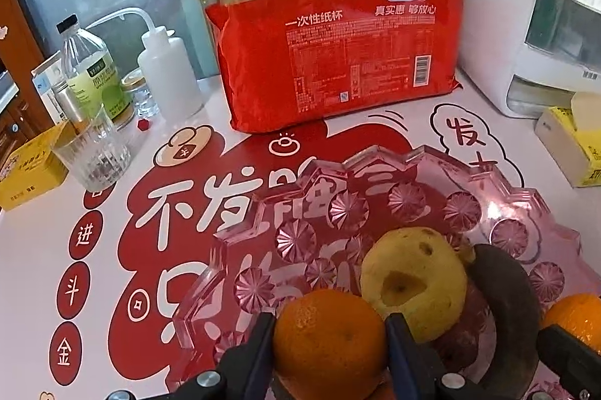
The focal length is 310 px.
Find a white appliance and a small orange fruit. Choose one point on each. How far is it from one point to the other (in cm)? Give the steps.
White appliance: pixel (533, 46), depth ≈ 22.6 cm
Small orange fruit: pixel (329, 341), depth ≈ 9.7 cm
Difference in the image plane ≈ 33.0 cm
Depth difference = 22.6 - 9.7 = 12.9 cm
Distance = sqrt(difference in the image plane^2 + depth difference^2) = sqrt(33.0^2 + 12.9^2) = 35.4 cm
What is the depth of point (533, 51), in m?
0.230
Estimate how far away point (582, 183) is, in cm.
26.4
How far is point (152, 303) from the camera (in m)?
0.232
